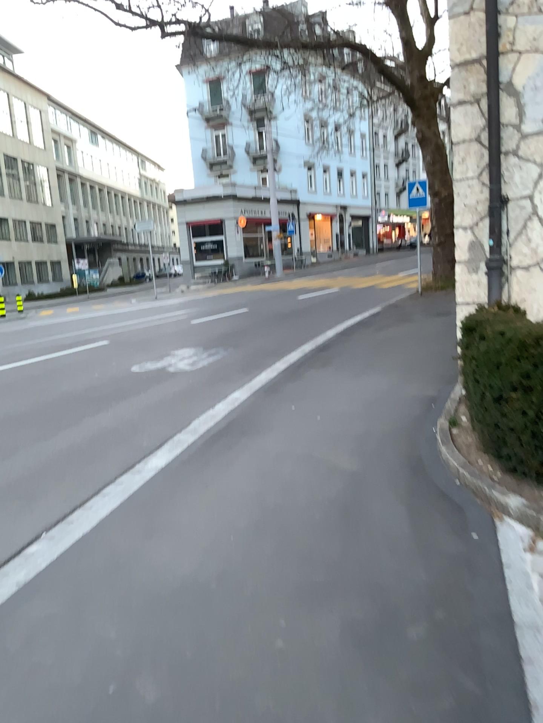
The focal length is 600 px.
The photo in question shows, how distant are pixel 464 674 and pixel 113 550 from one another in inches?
80.5

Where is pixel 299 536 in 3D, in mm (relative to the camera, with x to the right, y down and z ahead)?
(161, 1001, 3271)

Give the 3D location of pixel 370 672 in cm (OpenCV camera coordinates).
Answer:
(36, 115, 216)

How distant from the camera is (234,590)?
9.26 feet

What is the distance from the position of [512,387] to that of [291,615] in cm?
172

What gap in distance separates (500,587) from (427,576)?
32cm

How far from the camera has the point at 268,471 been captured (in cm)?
432

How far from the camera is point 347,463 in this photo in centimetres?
428

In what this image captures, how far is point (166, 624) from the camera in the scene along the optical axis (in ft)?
8.58

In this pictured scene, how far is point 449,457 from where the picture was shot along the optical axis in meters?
3.91

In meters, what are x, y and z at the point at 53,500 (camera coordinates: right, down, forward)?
(-1.58, 1.07, 4.38)

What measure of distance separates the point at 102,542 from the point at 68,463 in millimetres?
1588

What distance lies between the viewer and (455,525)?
317 centimetres

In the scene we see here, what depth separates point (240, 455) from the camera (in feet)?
15.7

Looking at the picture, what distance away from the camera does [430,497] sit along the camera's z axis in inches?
140

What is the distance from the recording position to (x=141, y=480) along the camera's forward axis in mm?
4570

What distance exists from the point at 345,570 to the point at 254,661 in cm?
72
